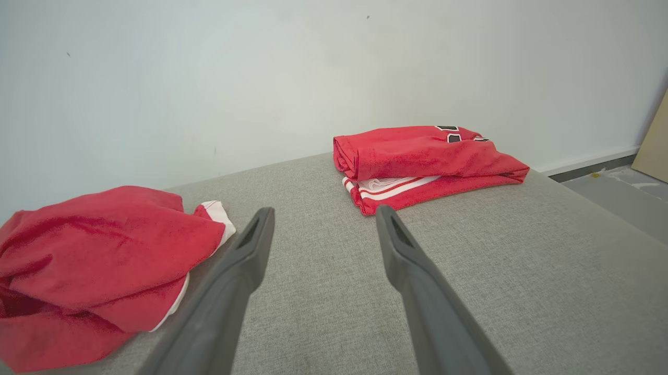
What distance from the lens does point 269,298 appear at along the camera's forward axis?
0.202m

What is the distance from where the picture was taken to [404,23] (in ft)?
1.652

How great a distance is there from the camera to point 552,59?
1.901 ft

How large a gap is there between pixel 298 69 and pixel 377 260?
0.454 m

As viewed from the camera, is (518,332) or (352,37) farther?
(352,37)

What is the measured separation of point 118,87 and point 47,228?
44.8 cm

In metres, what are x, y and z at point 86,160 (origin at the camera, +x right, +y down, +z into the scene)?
(-0.536, -0.099, 0.535)

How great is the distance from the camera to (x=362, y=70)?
1.754 feet

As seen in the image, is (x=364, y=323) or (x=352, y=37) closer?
(x=364, y=323)

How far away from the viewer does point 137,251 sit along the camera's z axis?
19.1 cm

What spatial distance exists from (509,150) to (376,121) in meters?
0.390

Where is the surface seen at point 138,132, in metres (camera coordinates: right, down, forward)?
(-0.410, -0.155, 0.525)

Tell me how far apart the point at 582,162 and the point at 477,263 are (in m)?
0.841

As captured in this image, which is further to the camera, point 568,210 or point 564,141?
point 564,141

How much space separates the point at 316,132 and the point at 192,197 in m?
0.313

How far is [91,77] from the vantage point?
1.525 feet

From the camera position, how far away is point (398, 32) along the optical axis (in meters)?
0.510

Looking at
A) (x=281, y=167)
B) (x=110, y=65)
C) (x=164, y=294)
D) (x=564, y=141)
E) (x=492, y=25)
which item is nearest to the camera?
(x=164, y=294)

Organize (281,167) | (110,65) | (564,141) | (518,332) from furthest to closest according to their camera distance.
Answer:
1. (564,141)
2. (110,65)
3. (281,167)
4. (518,332)

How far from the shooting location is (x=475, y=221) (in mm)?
246

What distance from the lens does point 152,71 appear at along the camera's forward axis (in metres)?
0.478

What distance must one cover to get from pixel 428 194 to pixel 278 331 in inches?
7.80

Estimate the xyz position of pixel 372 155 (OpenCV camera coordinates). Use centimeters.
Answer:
(4.0, -5.2, 26.2)
